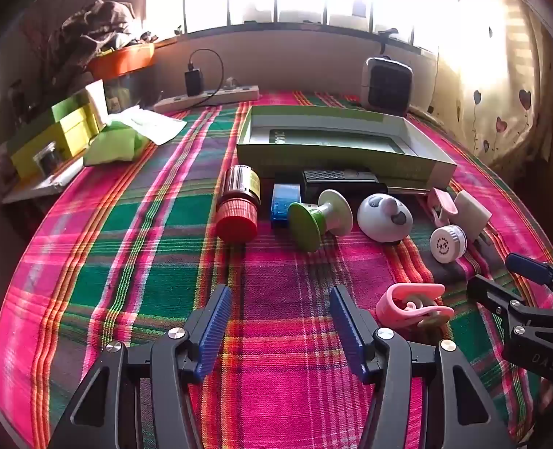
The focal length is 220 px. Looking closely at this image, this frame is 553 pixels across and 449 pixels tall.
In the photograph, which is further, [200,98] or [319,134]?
[200,98]

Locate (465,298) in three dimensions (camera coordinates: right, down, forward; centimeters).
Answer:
(13.7, 5.2, 11.3)

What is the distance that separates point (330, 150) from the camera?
0.190m

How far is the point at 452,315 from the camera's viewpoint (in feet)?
0.306

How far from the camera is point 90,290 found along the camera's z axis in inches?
4.72

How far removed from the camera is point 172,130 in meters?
0.311

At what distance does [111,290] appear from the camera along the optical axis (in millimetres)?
122

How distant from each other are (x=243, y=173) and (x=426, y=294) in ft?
0.489

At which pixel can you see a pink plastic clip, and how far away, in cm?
(411, 305), 10.0 cm

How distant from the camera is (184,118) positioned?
0.382m

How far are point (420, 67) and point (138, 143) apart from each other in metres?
0.781

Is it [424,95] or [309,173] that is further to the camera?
[424,95]

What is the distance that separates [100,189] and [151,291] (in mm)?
188

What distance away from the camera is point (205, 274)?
13.6 centimetres

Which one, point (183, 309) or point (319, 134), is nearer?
point (183, 309)

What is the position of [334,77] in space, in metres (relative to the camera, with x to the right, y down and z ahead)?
(0.167, -0.435, 0.543)

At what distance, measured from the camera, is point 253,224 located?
139 mm

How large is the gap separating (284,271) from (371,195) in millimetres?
94
